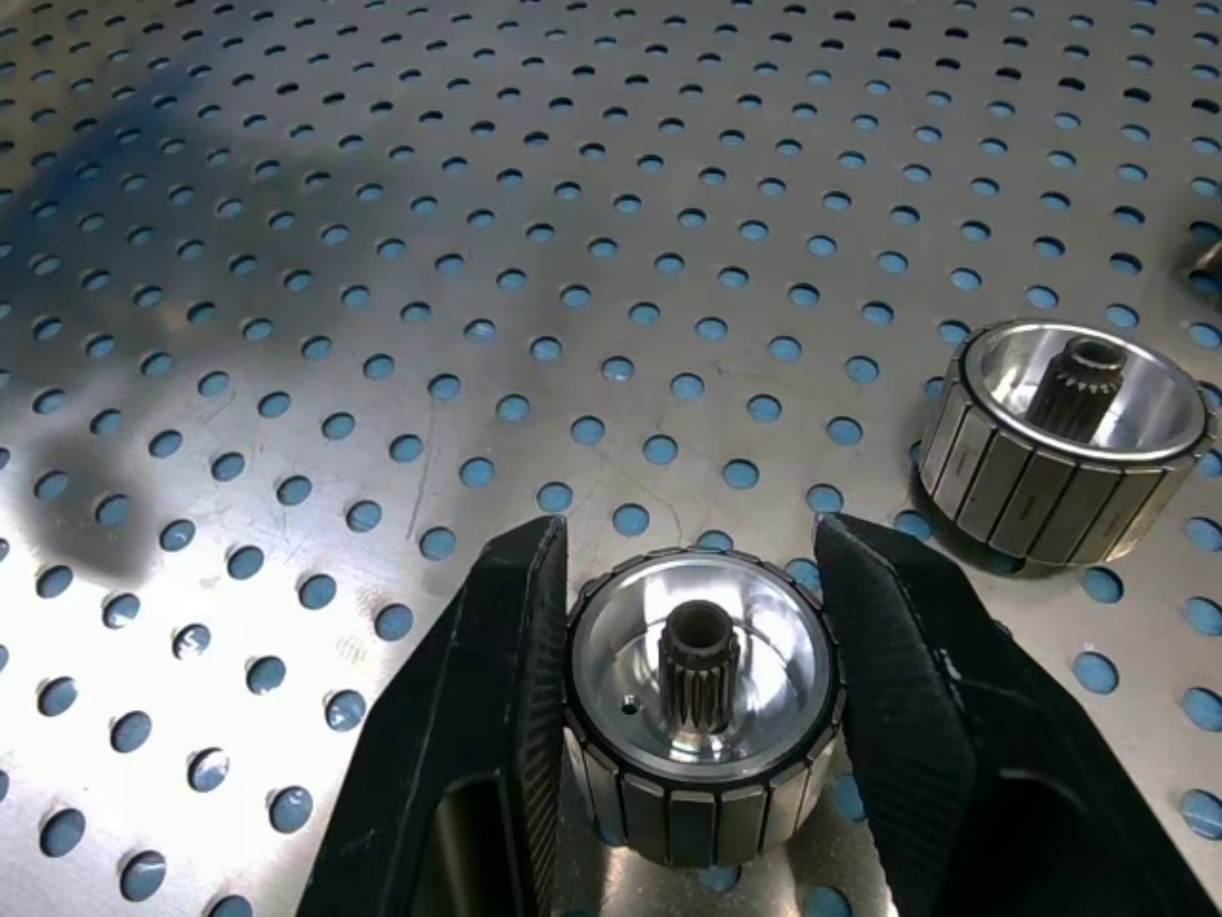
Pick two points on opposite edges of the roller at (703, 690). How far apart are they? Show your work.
Physical size ≈ 3.9 cm
Opposite edges: (703, 551), (703, 866)
Size in pixels = 866 − 551 = 315 px
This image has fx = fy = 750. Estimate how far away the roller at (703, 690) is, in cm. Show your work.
Distance = focal length × physical size / size in pixels = 750 × 3.9 / 315 = 9.3 cm
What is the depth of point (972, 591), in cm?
7.5
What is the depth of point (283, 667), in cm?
12.9
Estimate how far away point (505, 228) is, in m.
0.186
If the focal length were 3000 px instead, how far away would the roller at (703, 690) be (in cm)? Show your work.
Distance = focal length × physical size / size in pixels = 3000 × 3.9 / 315 = 37.1 cm
